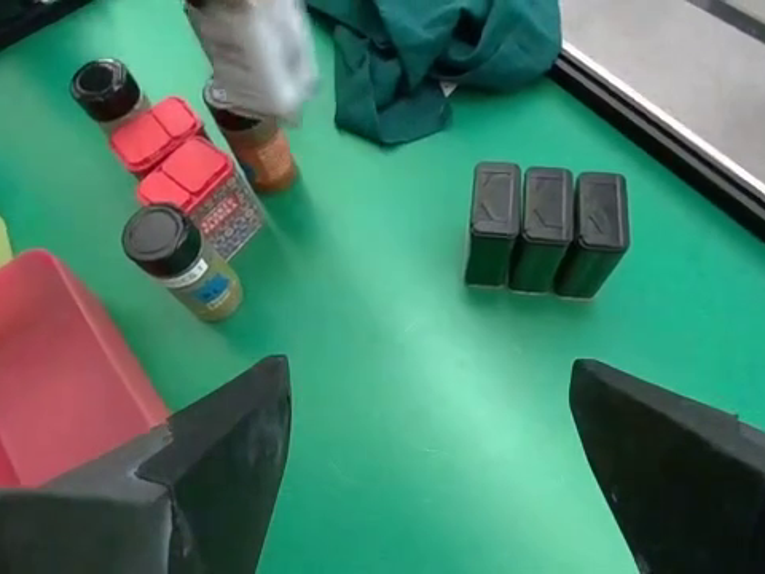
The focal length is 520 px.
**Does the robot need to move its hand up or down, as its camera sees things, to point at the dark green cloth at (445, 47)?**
Up.

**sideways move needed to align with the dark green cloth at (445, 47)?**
1.6 in to the right.

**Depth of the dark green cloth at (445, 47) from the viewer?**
17.5 in.

